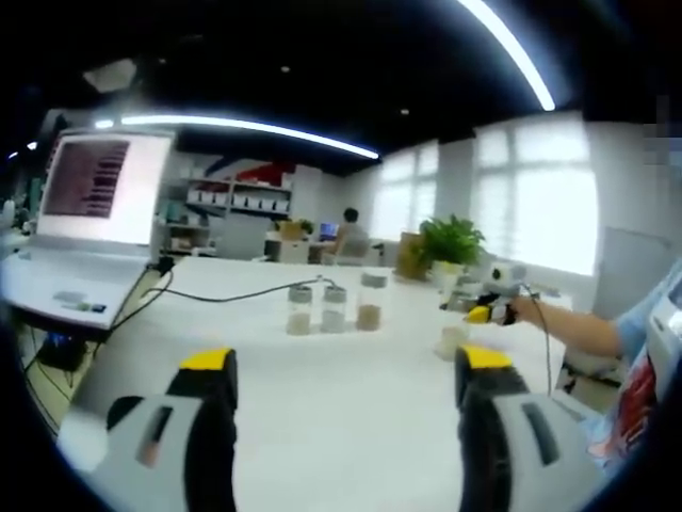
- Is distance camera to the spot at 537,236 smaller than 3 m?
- yes
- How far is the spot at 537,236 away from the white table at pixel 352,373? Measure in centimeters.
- Best guess: 248.8 cm.
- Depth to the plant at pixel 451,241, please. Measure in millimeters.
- It's roughly 994 mm from the lens.
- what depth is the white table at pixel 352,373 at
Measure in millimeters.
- It's roughly 301 mm from the lens.
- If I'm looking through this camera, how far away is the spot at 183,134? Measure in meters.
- Maybe 3.568 m.
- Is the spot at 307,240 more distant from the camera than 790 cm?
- no
